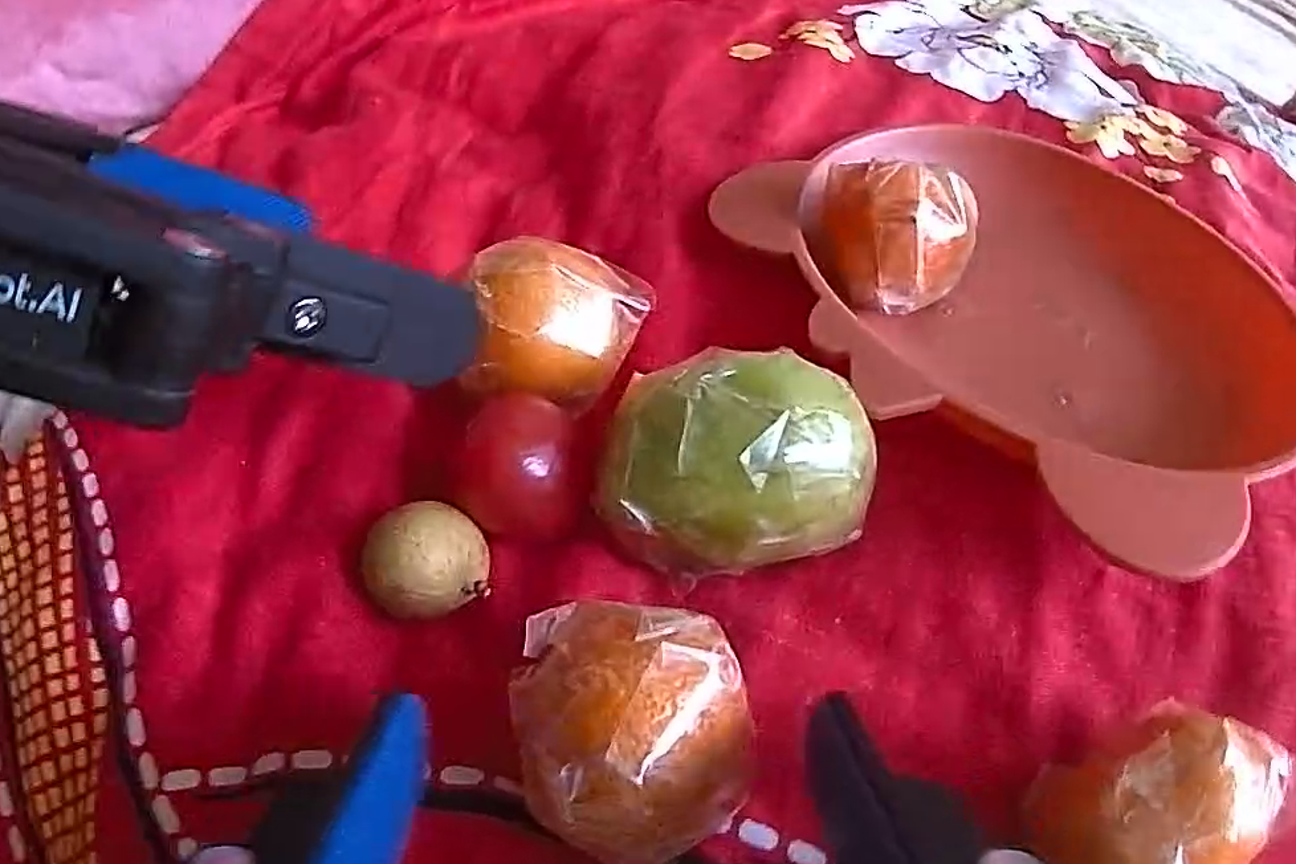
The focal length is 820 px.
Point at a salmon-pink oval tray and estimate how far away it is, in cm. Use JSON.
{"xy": [1223, 378], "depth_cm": 17.0}
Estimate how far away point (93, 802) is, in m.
0.118
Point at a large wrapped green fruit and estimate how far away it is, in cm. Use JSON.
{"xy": [734, 457], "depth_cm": 13.3}
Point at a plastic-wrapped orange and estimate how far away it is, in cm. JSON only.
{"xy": [628, 750], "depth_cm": 10.3}
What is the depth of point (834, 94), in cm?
25.9
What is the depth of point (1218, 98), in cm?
29.8
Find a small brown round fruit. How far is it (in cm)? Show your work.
Location: (422, 558)
Edge pixels: (362, 581), (485, 540)
Size in pixels = sqrt((485 - 362)^2 + (581 - 540)^2) = 130 px
Real size ≈ 2.4 cm
Depth = focal length * real size / size in pixels = 820 * 2.4 / 130 = 15.1 cm
